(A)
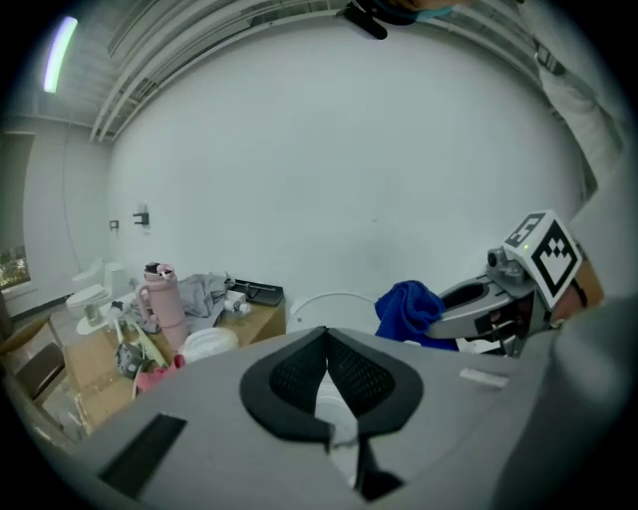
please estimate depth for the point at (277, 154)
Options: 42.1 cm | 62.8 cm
62.8 cm
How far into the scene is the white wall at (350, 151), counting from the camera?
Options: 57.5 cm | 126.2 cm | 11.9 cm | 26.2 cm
57.5 cm
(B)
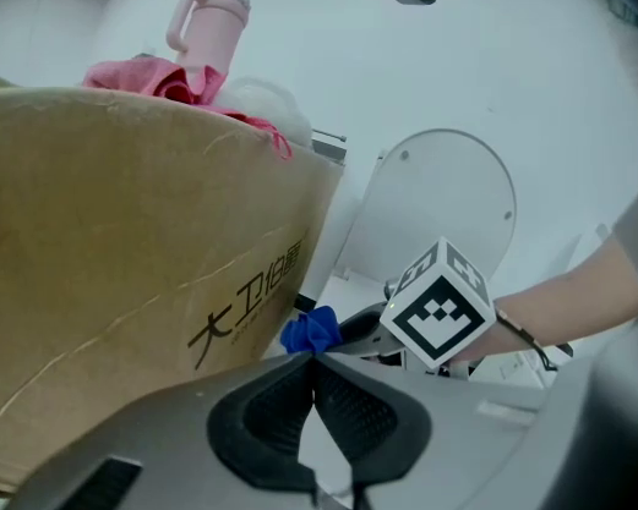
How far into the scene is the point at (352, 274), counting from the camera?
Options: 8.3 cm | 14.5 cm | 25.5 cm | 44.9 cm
44.9 cm
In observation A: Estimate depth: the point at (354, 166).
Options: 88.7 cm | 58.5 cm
58.5 cm
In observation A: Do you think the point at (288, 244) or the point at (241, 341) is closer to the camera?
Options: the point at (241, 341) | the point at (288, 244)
the point at (241, 341)
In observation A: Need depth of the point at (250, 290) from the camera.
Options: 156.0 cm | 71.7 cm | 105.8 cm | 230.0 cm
71.7 cm
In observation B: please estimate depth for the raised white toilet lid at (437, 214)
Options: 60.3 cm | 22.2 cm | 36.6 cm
36.6 cm
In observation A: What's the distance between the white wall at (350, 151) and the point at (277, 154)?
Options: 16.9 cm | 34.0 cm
34.0 cm
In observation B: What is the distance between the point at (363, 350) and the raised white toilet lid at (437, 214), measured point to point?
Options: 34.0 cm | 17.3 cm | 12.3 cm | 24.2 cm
34.0 cm
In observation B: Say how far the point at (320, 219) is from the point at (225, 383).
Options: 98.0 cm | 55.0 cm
55.0 cm
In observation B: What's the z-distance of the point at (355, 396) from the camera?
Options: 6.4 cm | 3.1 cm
6.4 cm
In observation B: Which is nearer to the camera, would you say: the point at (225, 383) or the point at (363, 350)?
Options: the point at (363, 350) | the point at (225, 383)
the point at (225, 383)
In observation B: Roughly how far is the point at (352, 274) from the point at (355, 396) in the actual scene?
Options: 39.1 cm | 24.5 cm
39.1 cm
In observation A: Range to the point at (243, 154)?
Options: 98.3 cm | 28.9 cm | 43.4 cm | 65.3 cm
65.3 cm
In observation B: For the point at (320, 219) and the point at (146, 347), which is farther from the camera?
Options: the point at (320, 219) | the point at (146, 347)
the point at (320, 219)
